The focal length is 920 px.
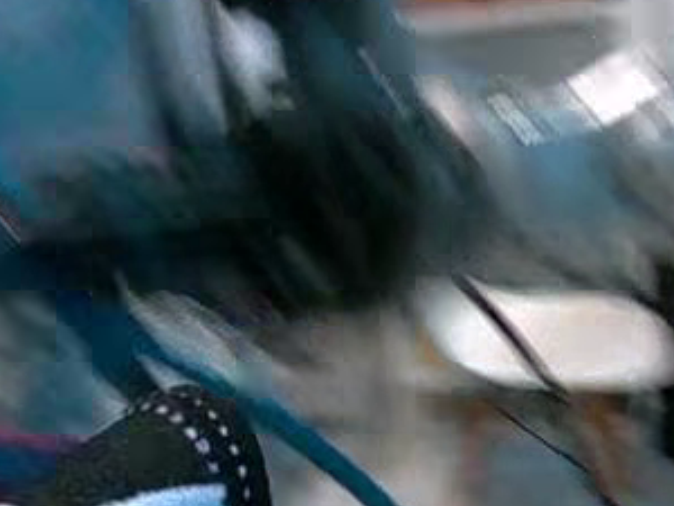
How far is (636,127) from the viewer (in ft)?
0.939

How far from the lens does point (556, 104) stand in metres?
0.290

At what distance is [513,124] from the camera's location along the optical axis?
28.4cm

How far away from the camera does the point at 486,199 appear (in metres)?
0.277

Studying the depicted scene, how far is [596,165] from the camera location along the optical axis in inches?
11.32

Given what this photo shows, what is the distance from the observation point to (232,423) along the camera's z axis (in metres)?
0.093

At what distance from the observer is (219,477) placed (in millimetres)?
84
